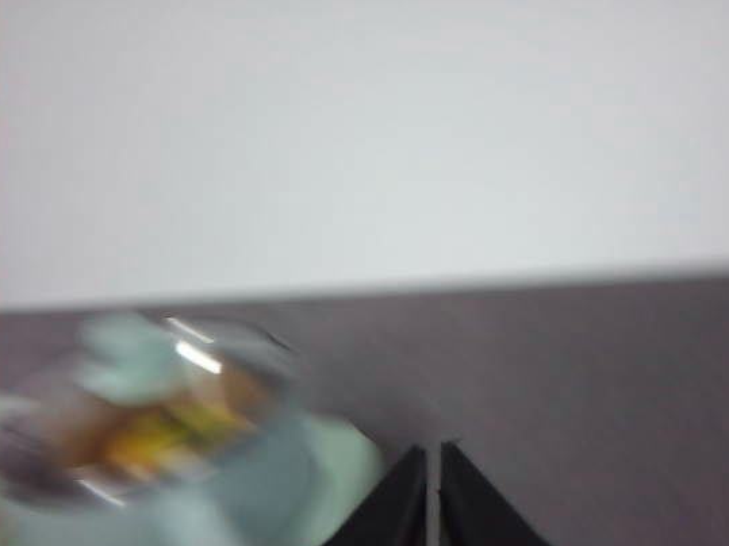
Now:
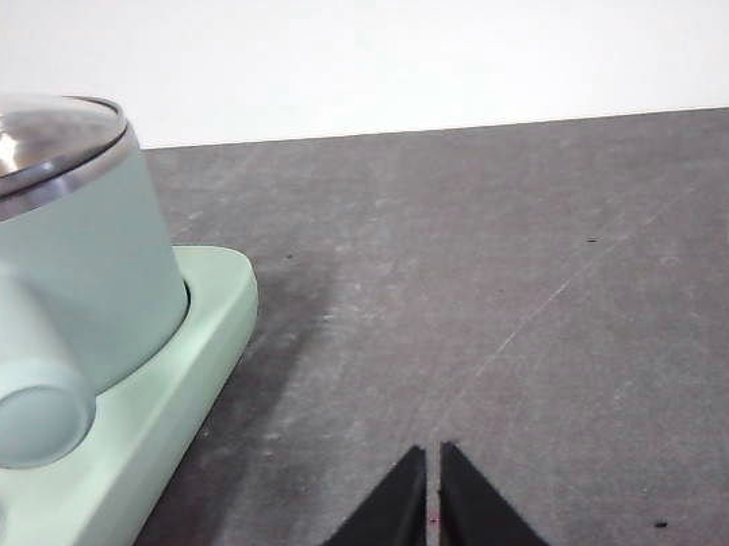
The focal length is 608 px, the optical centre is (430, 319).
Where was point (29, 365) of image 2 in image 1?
out of view
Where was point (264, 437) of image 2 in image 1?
out of view
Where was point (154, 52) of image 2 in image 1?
[278, 216]
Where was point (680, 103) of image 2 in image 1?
out of view
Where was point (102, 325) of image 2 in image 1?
[274, 531]
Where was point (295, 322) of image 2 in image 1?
hidden
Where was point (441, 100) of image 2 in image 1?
[523, 255]
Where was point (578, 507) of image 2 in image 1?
out of view
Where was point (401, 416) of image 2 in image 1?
out of view
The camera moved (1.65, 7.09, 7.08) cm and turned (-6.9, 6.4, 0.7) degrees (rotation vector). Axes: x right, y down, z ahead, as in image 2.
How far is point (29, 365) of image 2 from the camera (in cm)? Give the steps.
Same point in image 1: out of view, so can't triangulate
Depth by eye ≈ 15.8 cm
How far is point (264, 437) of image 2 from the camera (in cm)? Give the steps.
Same point in image 1: out of view, so can't triangulate
Depth by eye ≈ 30.3 cm
